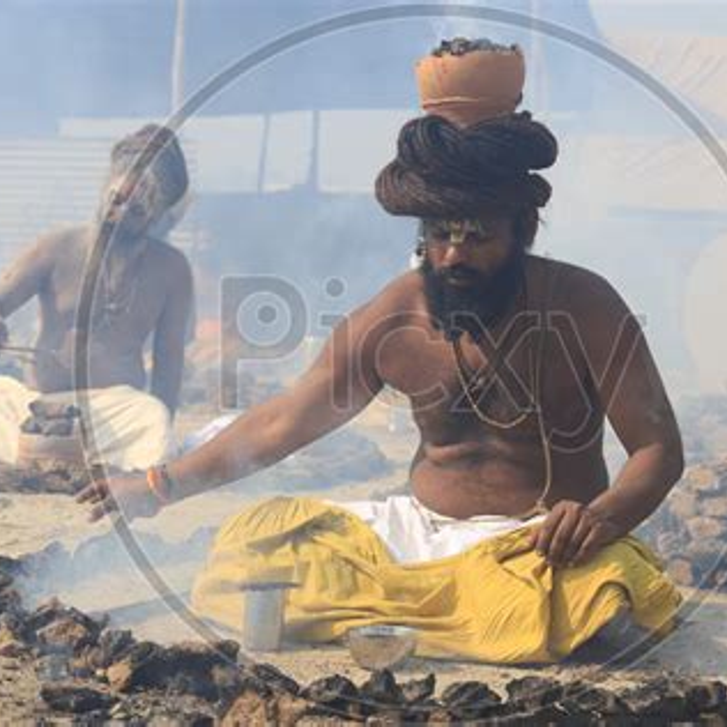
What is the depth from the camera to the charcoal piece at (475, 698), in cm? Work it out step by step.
Opposite edges: (441, 703), (500, 696)
Physical size parallel to the image plane: about 16.9 cm
Apparent size = sqrt((500 - 441)^2 + (703 - 696)^2) = 59 px
Focal length: about 1730 px
Depth = focal length * physical size / apparent size = 1730 * 16.9 / 59 = 495.5 cm
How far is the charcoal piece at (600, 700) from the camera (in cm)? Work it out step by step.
Opposite edges: (560, 699), (631, 712)
Physical size parallel to the image plane: about 20.3 cm
Apparent size = sqrt((631 - 560)^2 + (712 - 699)^2) = 72 px
Depth = focal length * physical size / apparent size = 1730 * 20.3 / 72 = 487.8 cm
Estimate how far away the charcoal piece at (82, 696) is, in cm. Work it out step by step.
Opposite edges: (39, 694), (114, 704)
Physical size parallel to the image plane: about 21.5 cm
Apparent size = sqrt((114 - 39)^2 + (704 - 694)^2) = 76 px
Depth = focal length * physical size / apparent size = 1730 * 21.5 / 76 = 489.4 cm
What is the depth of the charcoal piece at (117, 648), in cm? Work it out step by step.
Opposite edges: (96, 643), (135, 643)
Physical size parallel to the image plane: about 12.1 cm
Apparent size = 135 - 96 = 39 px
Depth = focal length * physical size / apparent size = 1730 * 12.1 / 39 = 536.7 cm
